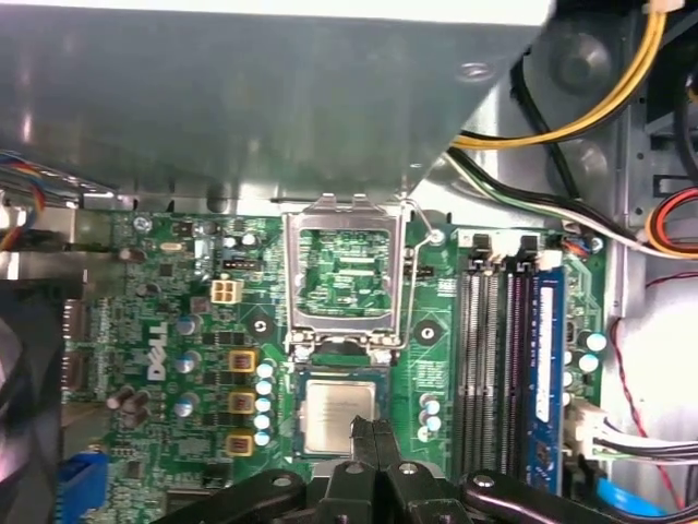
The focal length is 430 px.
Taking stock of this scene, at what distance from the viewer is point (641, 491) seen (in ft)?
0.674

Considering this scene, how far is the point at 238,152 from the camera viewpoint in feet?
0.401

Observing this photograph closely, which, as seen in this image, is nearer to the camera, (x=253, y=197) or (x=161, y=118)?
(x=161, y=118)

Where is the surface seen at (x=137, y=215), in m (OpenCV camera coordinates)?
(-0.097, -0.024, 0.196)

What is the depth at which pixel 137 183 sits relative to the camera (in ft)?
0.580

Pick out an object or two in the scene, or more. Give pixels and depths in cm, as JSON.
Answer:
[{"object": "green motherboard", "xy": [431, 296], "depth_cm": 19.6}, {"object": "small flat silver-topped square cpu", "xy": [333, 414], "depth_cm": 18.8}]

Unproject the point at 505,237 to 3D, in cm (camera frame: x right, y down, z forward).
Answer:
(6.4, -1.2, 17.7)

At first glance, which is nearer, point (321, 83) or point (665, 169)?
point (321, 83)

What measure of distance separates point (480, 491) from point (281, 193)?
0.436 ft

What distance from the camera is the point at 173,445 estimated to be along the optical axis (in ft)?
0.636

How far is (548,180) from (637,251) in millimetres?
53

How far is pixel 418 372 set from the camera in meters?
0.195

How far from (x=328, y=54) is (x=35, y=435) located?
0.153m

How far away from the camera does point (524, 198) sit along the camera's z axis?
0.192 metres

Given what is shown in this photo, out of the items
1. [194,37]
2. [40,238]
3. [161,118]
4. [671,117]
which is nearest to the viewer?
[194,37]

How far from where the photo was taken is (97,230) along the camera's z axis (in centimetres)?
18.5

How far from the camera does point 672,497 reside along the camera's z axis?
204mm

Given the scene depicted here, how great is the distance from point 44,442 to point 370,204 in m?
0.140
